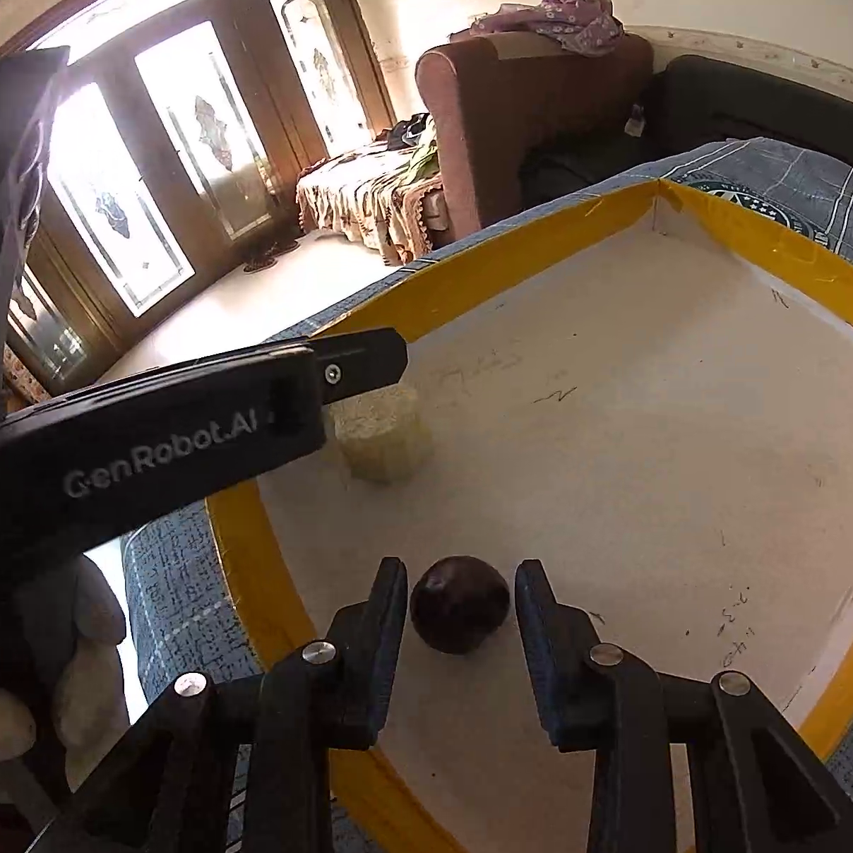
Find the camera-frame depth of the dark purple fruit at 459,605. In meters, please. 0.114 m.
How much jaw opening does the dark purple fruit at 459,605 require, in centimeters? 3.0 cm.
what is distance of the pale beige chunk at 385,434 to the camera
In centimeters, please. 15.0 cm.
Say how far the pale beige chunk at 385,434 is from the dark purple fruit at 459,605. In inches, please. 2.6 in.
